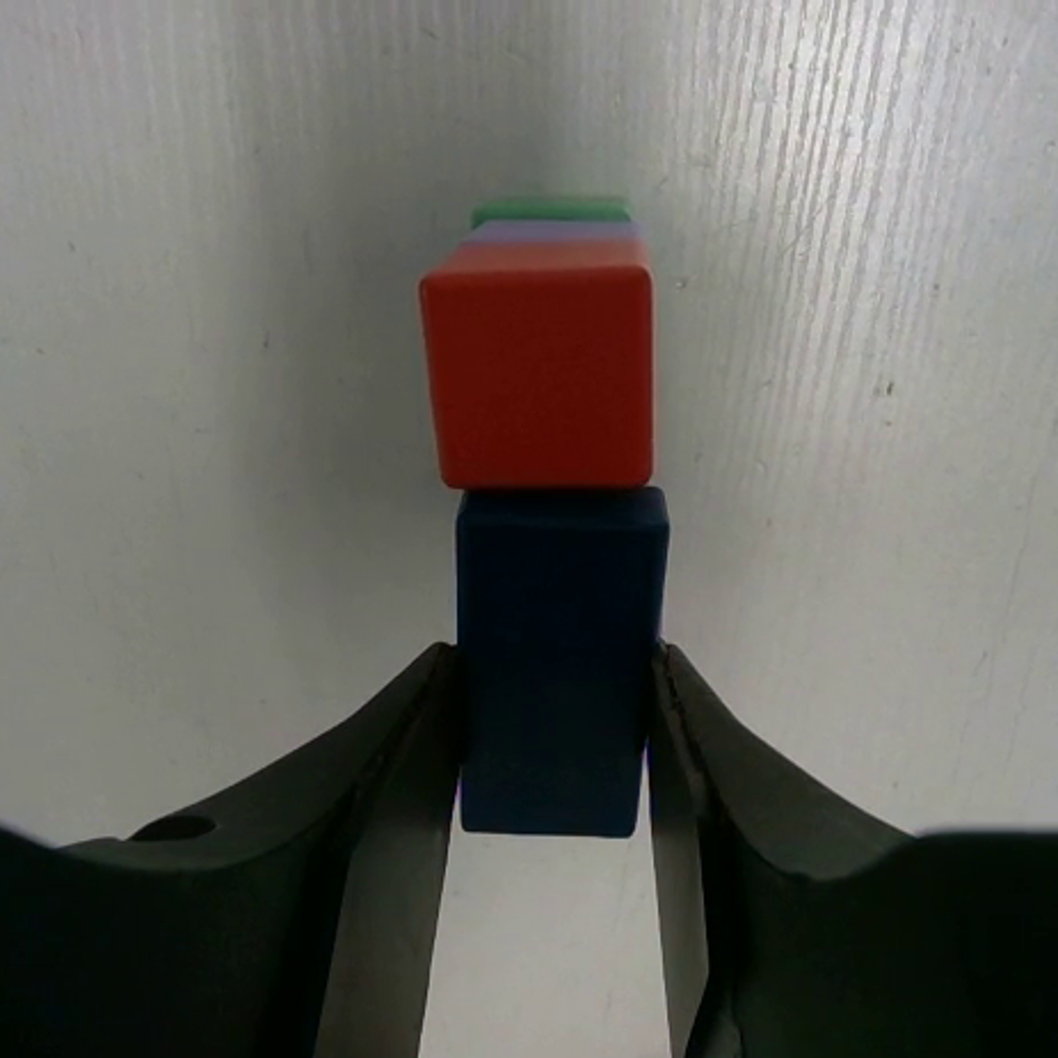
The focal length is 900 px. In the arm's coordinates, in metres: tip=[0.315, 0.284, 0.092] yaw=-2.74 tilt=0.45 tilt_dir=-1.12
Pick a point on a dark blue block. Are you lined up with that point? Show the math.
Dark blue block: pixel (560, 570)
Going straight down, the gripper lands at: (556, 661)
Error right in the picture ~ 0.002 m
Error up in the picture ~ 0.023 m
Picture right, in the arm's axes = (cos(yaw), sin(yaw)) = (cos(-2.74), sin(-2.74)) = (-0.920, -0.391)
Picture up, in the arm's axes = (-sin(yaw), cos(yaw)) = (0.391, -0.920)
Move = error right * picture right + error up * picture up = 0.002 * (-0.920, -0.391) + 0.023 * (0.391, -0.920) = (0.007, -0.022) m
Target = tip + move = (0.315, 0.284) + (0.007, -0.022) = (0.322, 0.262) m
Distance to move = sqrt(0.007**2 + (-0.022)**2) = 0.023 m
Lined up (within 0.02 m)? 0.023 >= 0.02, so no
